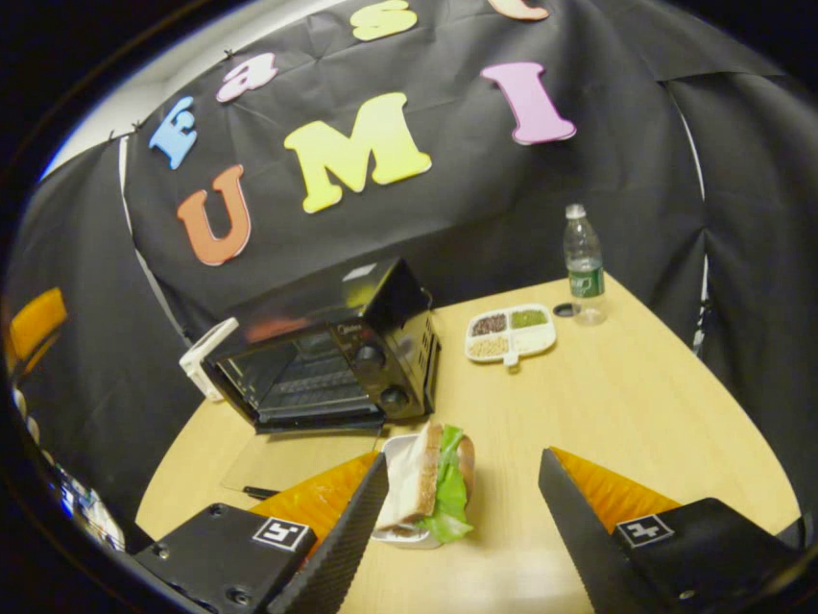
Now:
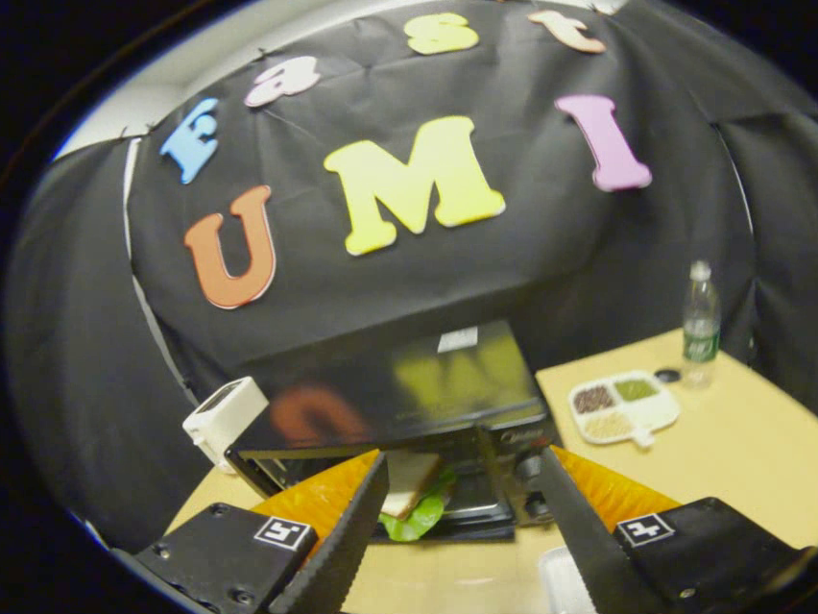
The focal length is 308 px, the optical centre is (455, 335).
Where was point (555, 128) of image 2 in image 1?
[480, 94]
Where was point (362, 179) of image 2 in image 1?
[313, 152]
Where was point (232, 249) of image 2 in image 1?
[216, 217]
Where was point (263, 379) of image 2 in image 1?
[241, 314]
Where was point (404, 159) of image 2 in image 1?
[347, 133]
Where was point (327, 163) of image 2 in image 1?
[286, 142]
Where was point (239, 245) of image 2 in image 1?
[221, 214]
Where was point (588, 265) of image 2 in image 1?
[506, 212]
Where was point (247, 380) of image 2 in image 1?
[230, 320]
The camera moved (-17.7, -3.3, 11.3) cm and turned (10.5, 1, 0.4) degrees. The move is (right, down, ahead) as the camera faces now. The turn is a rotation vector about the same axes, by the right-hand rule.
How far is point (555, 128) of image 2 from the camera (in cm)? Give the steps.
Match in image 1: (480, 94)
Lens distortion: too large to triangulate
Depth ~ 50.7 cm
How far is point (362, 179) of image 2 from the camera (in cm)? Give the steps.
Match in image 1: (313, 152)
Lens distortion: too large to triangulate
Depth ~ 55.7 cm
